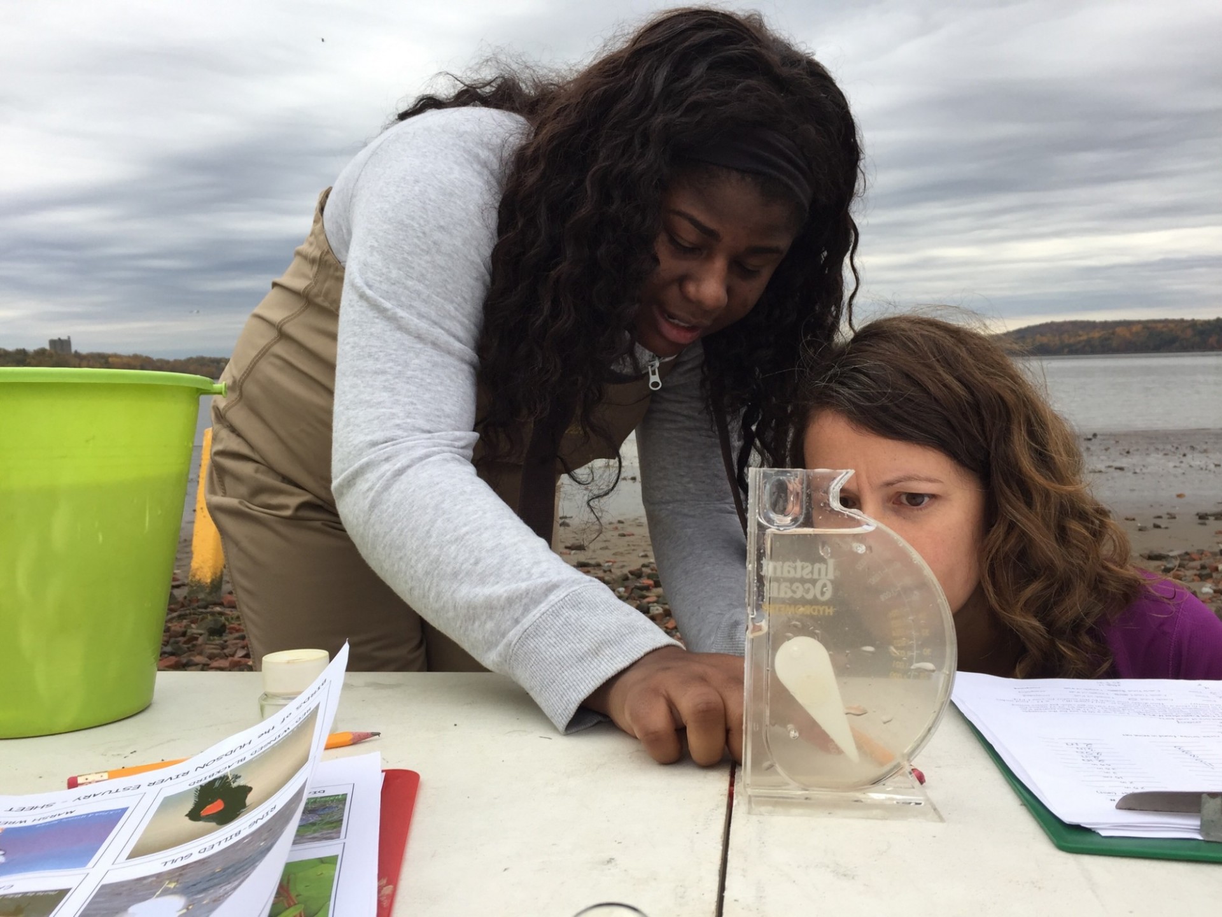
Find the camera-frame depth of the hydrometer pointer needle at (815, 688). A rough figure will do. 82 centimeters
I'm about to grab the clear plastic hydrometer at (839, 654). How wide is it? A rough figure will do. 12 centimeters
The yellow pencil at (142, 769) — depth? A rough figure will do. 85 centimeters
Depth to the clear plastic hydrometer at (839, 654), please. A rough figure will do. 81 centimeters
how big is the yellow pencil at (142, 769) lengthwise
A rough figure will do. 20 centimeters
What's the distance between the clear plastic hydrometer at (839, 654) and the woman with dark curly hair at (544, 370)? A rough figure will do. 45 centimeters
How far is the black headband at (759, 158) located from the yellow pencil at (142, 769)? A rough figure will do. 63 centimeters
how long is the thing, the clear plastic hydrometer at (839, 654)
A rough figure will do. 20 centimeters
